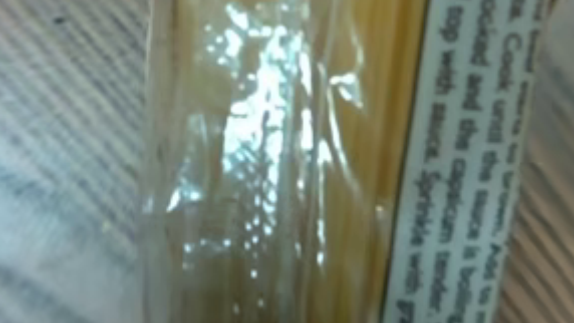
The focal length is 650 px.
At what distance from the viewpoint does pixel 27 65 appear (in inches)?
4.88

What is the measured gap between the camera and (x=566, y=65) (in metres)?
0.12

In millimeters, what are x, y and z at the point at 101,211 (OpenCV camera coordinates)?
(-37, 10, 133)

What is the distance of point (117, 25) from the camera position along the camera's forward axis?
0.12 m

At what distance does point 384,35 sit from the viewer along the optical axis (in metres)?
0.05

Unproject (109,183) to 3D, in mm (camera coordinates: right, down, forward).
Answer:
(-35, 4, 131)

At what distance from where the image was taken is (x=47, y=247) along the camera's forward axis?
0.449 feet

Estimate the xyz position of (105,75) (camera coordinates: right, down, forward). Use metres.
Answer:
(-0.034, -0.016, 0.124)

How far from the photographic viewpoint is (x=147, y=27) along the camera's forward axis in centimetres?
12.0

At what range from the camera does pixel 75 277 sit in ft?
0.46

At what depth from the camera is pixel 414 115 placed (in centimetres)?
5.2

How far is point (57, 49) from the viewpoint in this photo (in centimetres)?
12.3
